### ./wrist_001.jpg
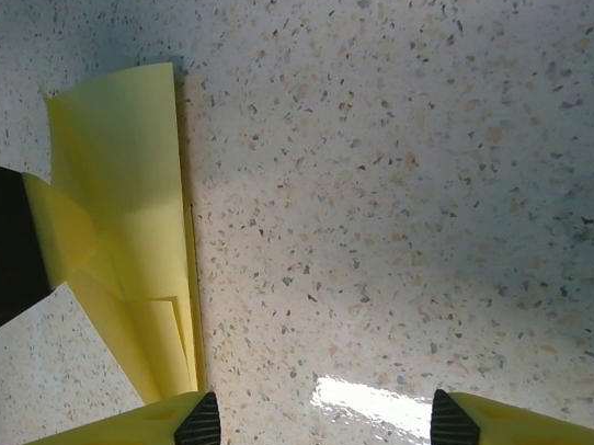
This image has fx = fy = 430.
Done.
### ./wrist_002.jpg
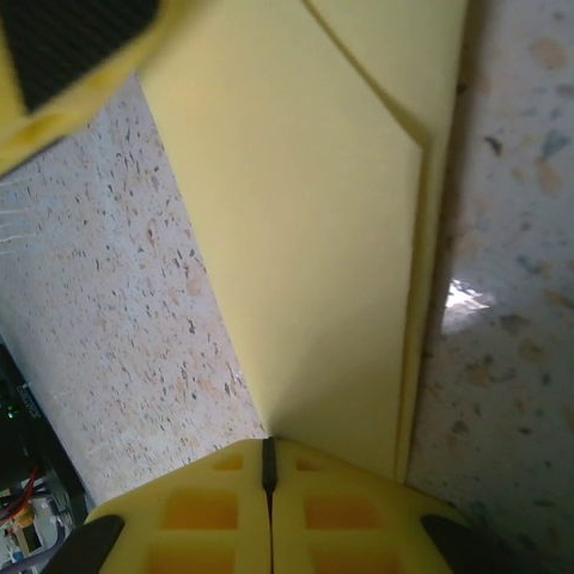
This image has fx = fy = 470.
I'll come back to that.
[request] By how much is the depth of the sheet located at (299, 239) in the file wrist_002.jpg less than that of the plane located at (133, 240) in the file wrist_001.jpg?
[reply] 126mm
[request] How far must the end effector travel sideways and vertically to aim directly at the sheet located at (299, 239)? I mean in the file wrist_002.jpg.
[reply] Right by 4mm, up by 48mm
